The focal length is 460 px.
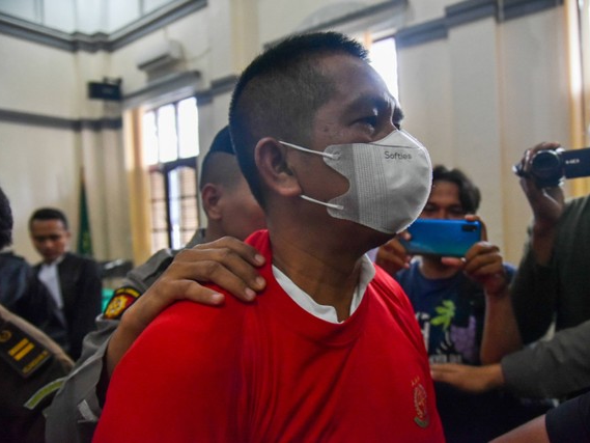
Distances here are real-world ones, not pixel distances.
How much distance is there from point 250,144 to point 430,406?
619 mm

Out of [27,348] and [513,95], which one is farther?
[513,95]

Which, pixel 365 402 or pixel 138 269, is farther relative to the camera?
pixel 138 269

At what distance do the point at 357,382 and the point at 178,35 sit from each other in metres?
5.92

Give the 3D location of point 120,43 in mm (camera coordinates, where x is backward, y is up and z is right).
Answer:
(-6700, 2549, -2486)

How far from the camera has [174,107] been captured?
6.25 meters

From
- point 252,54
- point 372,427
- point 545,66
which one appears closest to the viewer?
point 372,427

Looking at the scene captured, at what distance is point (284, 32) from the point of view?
185 inches

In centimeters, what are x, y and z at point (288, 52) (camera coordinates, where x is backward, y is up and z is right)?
(-87, 32, -1)

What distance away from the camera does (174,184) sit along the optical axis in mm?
6342

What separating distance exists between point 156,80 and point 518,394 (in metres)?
5.90

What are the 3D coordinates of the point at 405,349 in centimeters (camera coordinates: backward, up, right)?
(-91, -25, 22)

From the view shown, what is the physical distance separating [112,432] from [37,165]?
6.86m

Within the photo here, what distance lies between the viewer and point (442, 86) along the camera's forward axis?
362 centimetres

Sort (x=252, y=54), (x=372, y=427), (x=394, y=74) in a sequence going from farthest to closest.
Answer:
(x=252, y=54) → (x=394, y=74) → (x=372, y=427)

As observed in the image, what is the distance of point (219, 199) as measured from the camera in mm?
1480

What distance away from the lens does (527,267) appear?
1418 millimetres

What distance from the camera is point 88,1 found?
22.2 ft

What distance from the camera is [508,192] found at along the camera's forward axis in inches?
130

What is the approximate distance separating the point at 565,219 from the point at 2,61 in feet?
22.9

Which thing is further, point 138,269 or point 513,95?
point 513,95

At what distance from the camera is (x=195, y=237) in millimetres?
1556

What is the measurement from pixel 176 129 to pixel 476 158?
4201mm
